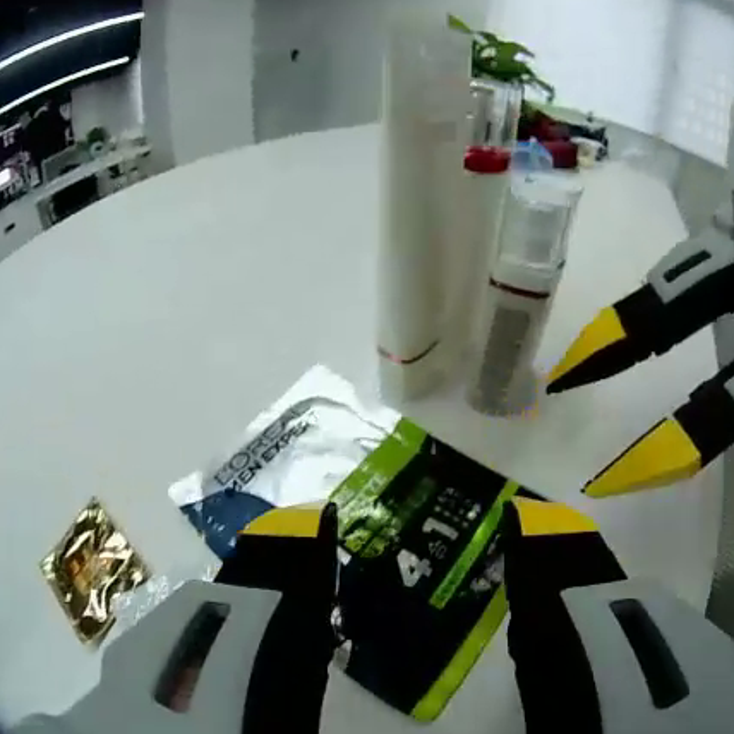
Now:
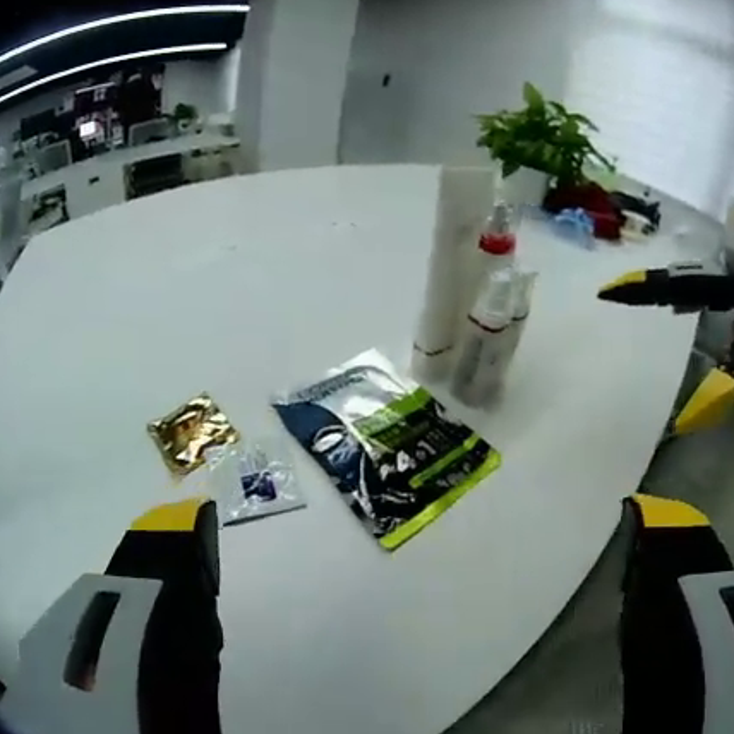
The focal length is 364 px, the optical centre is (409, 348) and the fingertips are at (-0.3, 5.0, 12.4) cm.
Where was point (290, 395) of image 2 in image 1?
[204, 482]
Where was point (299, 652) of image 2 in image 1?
out of view
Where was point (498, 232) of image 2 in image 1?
[484, 139]
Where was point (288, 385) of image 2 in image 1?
[200, 465]
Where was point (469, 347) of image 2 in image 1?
[495, 327]
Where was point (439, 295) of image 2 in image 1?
[410, 258]
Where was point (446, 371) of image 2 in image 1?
[444, 379]
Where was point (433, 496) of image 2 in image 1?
[473, 612]
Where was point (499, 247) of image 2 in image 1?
[491, 164]
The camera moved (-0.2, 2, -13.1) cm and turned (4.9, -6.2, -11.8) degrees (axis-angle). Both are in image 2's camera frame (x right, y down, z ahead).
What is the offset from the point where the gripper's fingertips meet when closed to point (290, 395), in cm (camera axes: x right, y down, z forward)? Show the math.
Match in image 1: (204, 482)
Lens distortion: too large to triangulate
Estimated depth ≈ 29.2 cm
Right of the camera ≈ -9.9 cm
Down from the camera ≈ 3.9 cm
From the fingertips = (right, down, depth) - fingertips = (-9.9, 3.9, 29.2) - (-0.3, 5.0, 12.4) = (-9.6, -1.1, 16.8) cm
Between the fingers? no
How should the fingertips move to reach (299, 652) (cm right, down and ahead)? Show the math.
Match in image 1: out of view, so can't triangulate
Estimated depth ≈ 14.0 cm
Right of the camera ≈ -6.0 cm
Down from the camera ≈ 16.6 cm
From the fingertips = (right, down, depth) - fingertips = (-6.0, 16.6, 14.0) - (-0.3, 5.0, 12.4) = (-5.7, 11.6, 1.6) cm
Between the fingers? no
